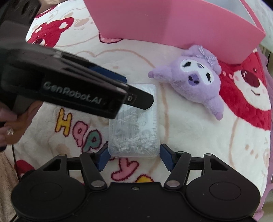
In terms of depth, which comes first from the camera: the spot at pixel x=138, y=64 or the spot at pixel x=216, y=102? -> spot at pixel x=216, y=102
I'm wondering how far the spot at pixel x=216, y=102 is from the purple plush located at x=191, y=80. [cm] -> 4.2
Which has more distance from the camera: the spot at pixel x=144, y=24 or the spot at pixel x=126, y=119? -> spot at pixel x=144, y=24
